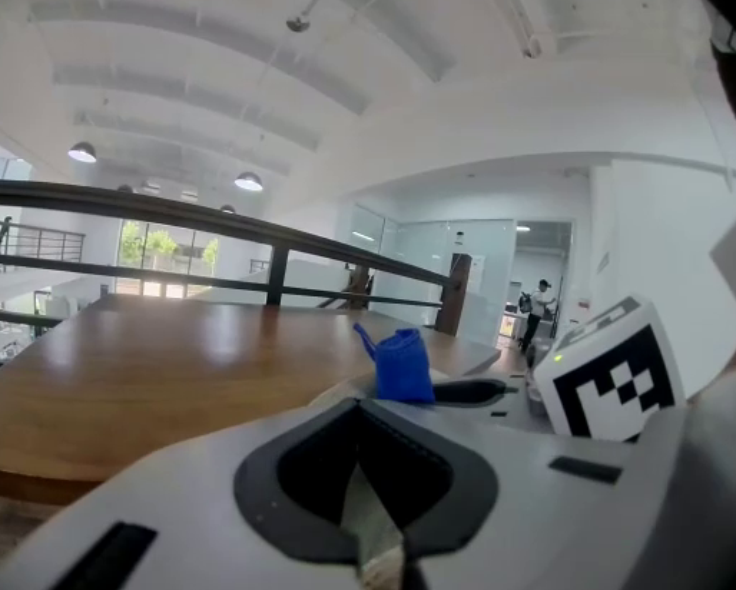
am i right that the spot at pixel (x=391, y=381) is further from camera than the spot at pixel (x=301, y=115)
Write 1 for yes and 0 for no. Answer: 0
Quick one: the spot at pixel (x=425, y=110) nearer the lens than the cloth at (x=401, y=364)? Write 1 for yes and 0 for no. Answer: 0
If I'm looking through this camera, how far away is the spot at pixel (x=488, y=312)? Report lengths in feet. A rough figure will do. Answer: Approximately 11 feet.
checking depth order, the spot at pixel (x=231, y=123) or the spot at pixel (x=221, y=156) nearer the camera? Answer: the spot at pixel (x=231, y=123)
